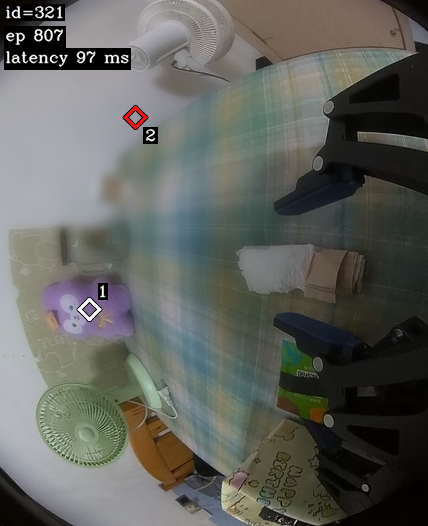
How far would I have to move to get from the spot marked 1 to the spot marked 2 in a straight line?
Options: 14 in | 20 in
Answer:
20 in
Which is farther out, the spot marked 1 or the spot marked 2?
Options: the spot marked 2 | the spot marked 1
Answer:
the spot marked 2
